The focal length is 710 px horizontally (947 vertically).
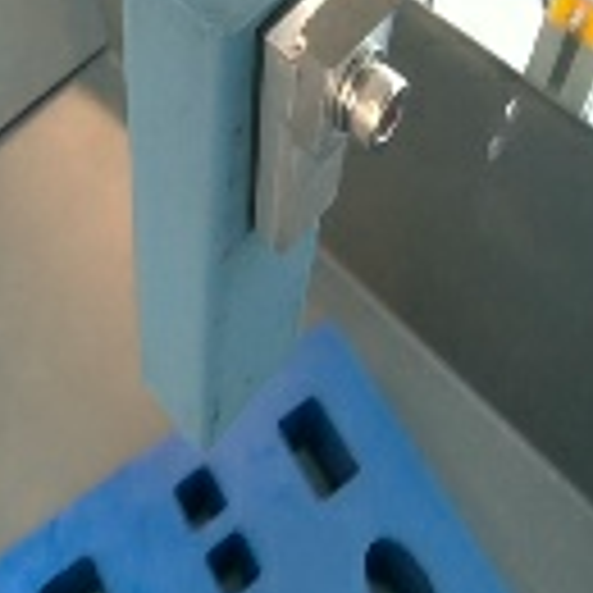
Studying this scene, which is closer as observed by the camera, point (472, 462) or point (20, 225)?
point (472, 462)

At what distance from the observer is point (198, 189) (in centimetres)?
13.0

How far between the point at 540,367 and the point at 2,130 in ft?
1.339

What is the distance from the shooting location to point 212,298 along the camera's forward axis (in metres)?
0.145

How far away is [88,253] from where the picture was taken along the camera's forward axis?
495mm

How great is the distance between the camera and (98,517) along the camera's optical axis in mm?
363

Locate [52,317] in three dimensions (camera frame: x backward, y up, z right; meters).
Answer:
(-0.469, -0.010, -0.167)

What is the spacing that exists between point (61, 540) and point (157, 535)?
0.163 feet

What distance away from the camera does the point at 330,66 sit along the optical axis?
0.357 feet

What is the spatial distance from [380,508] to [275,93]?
11.59 inches

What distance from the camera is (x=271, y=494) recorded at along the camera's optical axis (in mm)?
381

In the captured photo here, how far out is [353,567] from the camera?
37.0 cm

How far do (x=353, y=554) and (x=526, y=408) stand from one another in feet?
0.495

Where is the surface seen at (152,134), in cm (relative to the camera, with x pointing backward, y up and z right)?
(-13.1, 2.3, -2.7)

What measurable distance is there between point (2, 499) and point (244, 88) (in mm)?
357

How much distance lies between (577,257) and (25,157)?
385mm

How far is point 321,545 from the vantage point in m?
0.373

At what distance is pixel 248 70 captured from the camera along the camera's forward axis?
0.382ft

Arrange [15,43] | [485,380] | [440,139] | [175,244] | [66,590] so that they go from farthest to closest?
1. [15,43]
2. [485,380]
3. [440,139]
4. [66,590]
5. [175,244]

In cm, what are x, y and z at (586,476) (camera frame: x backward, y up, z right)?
(-45.3, -8.1, 17.1)

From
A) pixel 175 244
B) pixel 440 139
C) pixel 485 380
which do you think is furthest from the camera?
pixel 485 380

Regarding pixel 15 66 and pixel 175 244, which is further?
pixel 15 66

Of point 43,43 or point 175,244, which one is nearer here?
point 175,244
